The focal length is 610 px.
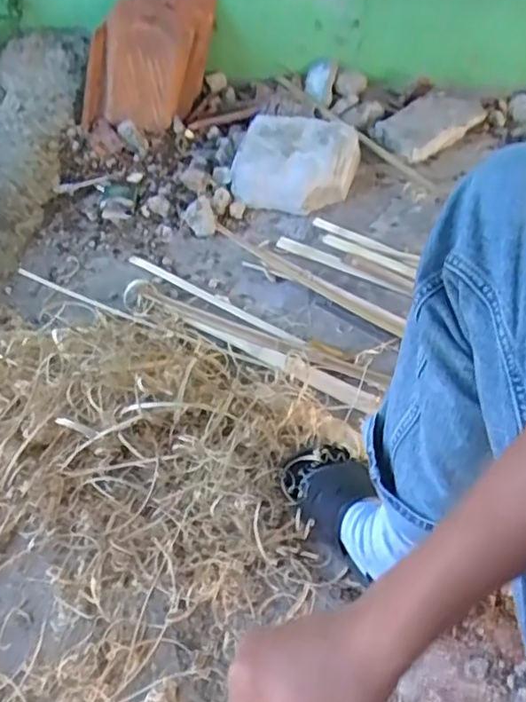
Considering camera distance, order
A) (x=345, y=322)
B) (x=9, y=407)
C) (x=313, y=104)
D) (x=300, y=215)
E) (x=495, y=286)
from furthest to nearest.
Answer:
(x=313, y=104), (x=300, y=215), (x=345, y=322), (x=9, y=407), (x=495, y=286)

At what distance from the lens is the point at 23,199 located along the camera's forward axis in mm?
1336

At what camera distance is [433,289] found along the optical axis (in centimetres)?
49.2

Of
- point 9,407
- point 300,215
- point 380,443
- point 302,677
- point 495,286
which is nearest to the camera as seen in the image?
point 302,677

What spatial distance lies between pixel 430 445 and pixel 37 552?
1.848 feet

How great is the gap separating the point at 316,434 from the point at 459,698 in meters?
0.37

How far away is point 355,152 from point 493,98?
38.1cm

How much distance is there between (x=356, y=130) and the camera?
1368 mm

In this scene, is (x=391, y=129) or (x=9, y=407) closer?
(x=9, y=407)

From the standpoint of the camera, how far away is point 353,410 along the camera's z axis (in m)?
0.90

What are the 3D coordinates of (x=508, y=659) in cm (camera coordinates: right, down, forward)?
(27.5, 34.6, 66.9)

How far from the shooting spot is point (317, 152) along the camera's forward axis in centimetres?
127.1

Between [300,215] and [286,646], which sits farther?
[300,215]

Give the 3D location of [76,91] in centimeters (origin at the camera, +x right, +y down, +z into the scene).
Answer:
(-46.2, -64.3, 155.8)

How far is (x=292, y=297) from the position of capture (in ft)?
3.69

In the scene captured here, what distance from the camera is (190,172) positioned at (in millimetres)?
1367

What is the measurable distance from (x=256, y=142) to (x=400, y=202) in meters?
0.33

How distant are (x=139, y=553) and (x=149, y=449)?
15.0 centimetres

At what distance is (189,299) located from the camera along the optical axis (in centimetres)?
113.8

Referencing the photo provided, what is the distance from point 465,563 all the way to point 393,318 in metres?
0.70

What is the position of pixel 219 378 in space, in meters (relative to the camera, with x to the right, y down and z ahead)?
(-0.068, 0.043, 0.965)

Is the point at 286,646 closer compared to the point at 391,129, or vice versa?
the point at 286,646

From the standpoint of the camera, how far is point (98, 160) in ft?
4.76
